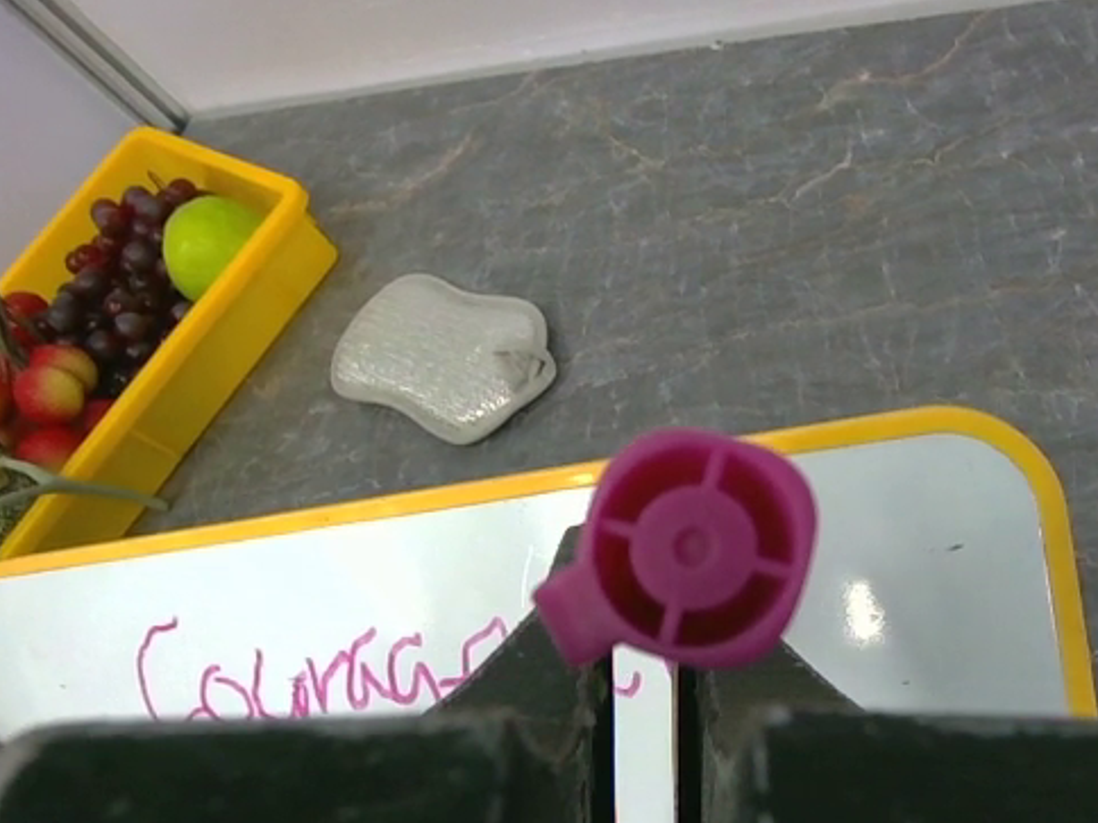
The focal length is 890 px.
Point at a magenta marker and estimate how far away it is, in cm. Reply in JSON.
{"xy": [688, 547], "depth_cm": 6.6}
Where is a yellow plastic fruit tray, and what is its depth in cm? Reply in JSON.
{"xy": [193, 366], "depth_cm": 55.4}
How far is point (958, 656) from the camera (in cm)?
19.6
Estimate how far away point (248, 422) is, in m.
0.574
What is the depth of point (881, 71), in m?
0.506
